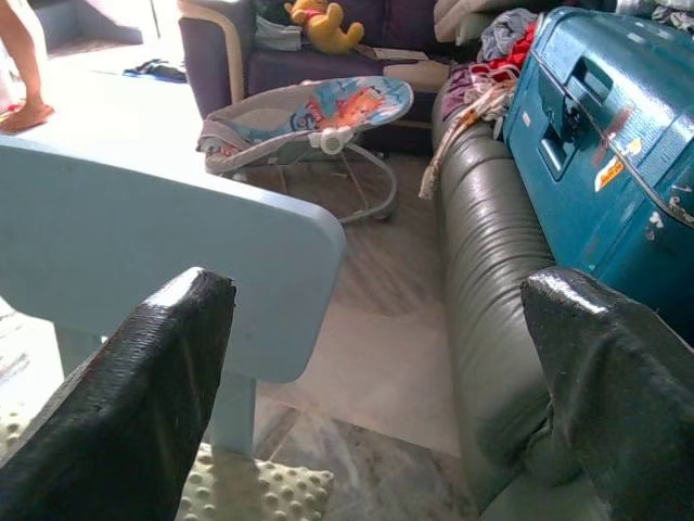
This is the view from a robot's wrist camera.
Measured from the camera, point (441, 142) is 44.6 inches away.
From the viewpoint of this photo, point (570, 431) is 3.2 inches away.
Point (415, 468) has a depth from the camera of 34.1 inches.
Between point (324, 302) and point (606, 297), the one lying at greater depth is point (324, 302).
